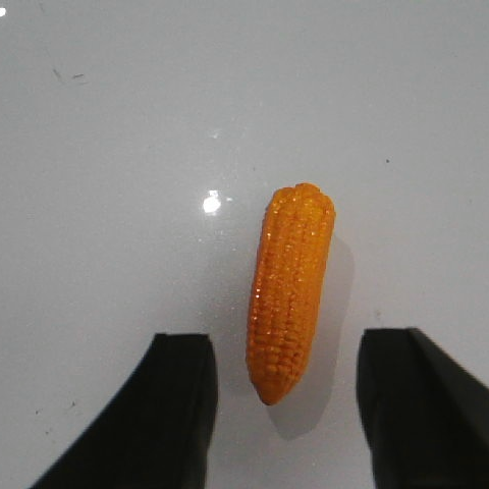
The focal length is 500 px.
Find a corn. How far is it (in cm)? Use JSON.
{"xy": [301, 214], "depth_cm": 30.8}
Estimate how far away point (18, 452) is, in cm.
30.6
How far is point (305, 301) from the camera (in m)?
0.289
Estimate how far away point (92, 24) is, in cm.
47.1
